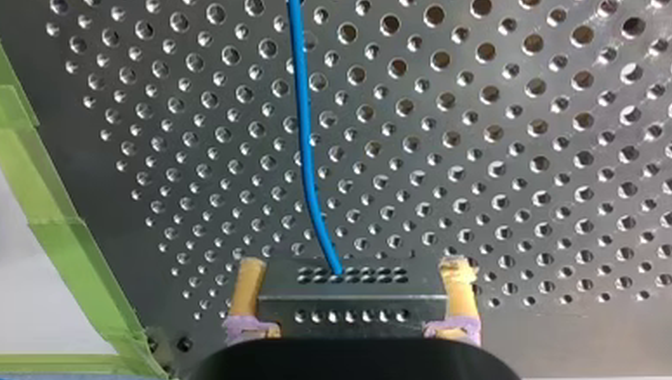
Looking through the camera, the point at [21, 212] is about 13.5 inches away.
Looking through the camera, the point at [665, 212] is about 10.1 inches away.
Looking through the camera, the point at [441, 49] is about 9.4 inches away.
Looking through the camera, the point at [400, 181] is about 11.0 inches away.
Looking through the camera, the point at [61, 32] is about 10.7 inches away.
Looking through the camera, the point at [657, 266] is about 10.8 inches away.
